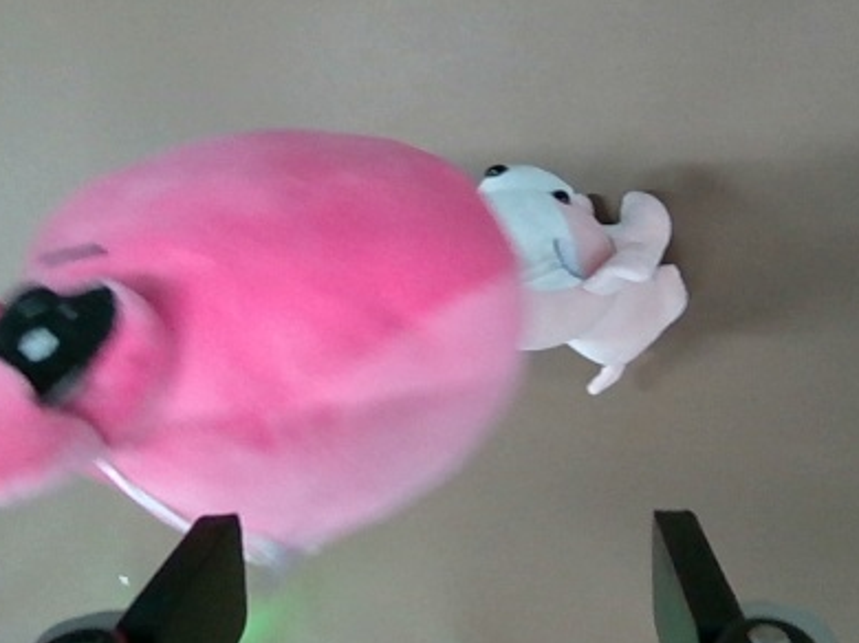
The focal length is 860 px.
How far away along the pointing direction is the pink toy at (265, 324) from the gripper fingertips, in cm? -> Approx. 12.2 centimetres.
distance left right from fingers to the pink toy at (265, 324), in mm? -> Left: 67 millimetres.
